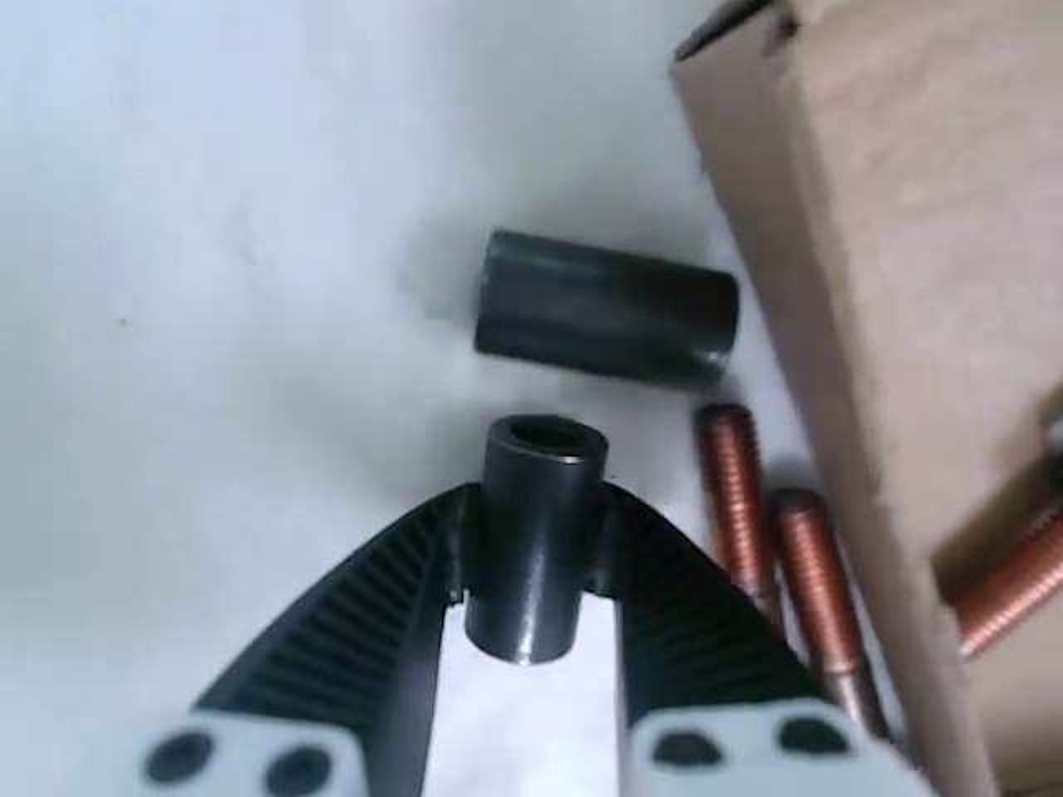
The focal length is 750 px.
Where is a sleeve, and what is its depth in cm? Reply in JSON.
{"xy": [535, 548], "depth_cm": 11.8}
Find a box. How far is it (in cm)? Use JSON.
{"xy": [897, 249], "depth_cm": 12.9}
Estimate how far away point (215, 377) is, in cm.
12.9
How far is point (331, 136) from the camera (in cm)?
11.9
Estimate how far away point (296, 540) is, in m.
0.137
